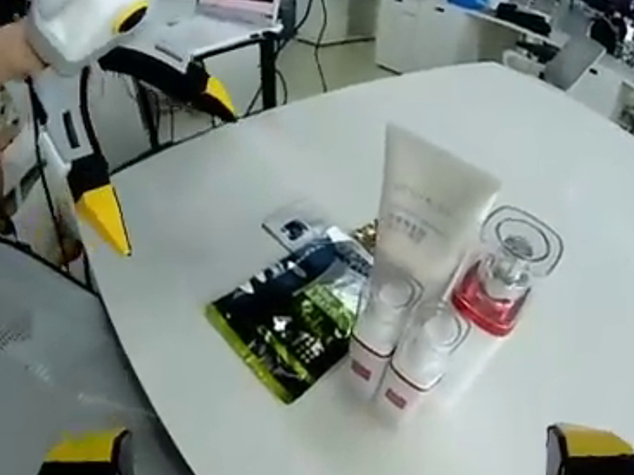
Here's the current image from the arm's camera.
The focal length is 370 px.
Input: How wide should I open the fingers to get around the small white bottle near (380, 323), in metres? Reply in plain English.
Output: Best guess: 0.024 m.
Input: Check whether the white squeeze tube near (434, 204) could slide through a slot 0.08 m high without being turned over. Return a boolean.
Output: false
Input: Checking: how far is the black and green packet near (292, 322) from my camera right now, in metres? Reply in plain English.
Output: 0.303 m from the camera.
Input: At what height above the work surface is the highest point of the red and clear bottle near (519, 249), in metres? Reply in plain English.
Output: It reaches 0.165 m.
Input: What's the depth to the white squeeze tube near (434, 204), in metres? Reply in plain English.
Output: About 0.164 m.
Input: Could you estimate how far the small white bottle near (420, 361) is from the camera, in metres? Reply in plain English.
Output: 0.176 m.
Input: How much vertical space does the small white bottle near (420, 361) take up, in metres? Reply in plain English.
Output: Its top is 0.121 m up.
